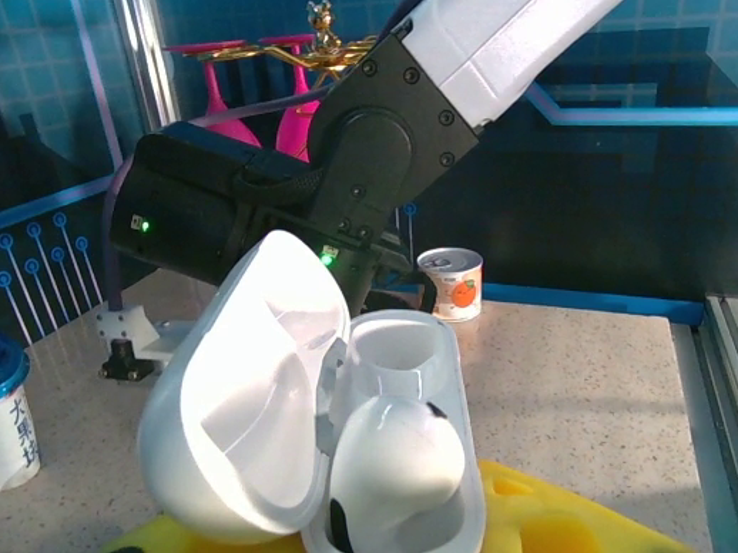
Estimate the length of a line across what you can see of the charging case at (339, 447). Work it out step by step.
Actual span ≈ 4.0 cm
Opposite edges: (184, 341), (481, 545)
Apparent span = √((481 − 184)² + (545 − 341)²) = 360 px
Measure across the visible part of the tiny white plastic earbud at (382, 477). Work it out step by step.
Actual span ≈ 1.5 cm
Opposite edges: (330, 468), (457, 490)
Apparent span = √((457 − 330)² + (490 − 468)²) = 129 px
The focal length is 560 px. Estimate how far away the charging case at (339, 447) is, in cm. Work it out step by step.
Depth = focal length × actual span ÷ apparent span = 560 × 4.0 ÷ 360 = 6.2 cm
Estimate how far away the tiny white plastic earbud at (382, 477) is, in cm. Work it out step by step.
Depth = focal length × actual span ÷ apparent span = 560 × 1.5 ÷ 129 = 6.5 cm
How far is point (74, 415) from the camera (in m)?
0.523
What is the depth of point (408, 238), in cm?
75.6
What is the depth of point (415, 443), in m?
0.061
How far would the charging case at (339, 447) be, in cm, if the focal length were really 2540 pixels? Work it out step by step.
Depth = focal length × actual span ÷ apparent span = 2540 × 4.0 ÷ 360 = 28.2 cm
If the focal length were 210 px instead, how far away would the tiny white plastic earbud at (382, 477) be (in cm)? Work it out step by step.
Depth = focal length × actual span ÷ apparent span = 210 × 1.5 ÷ 129 = 2.4 cm
